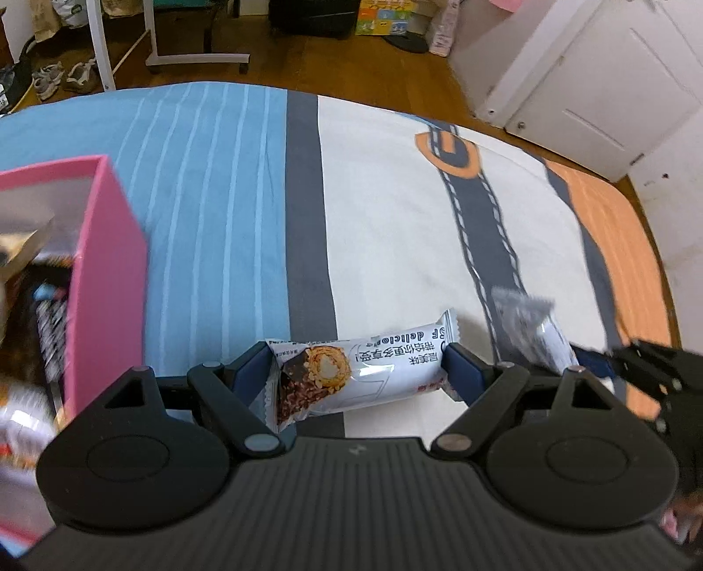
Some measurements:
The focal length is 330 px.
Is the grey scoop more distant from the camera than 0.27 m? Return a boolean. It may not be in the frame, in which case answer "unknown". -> unknown
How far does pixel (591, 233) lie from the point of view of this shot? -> 0.334 m
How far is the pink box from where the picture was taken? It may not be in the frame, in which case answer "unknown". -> 0.130 m
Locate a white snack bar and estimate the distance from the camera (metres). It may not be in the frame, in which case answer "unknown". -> (360, 374), 0.139 m
